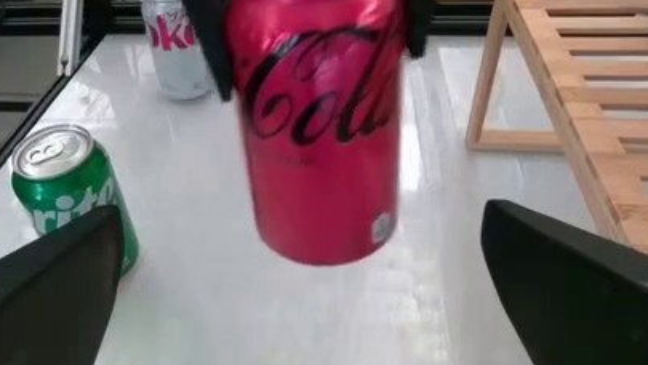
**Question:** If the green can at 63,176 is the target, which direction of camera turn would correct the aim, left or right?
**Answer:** Left

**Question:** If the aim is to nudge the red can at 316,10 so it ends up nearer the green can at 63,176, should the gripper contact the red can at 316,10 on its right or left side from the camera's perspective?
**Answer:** Right

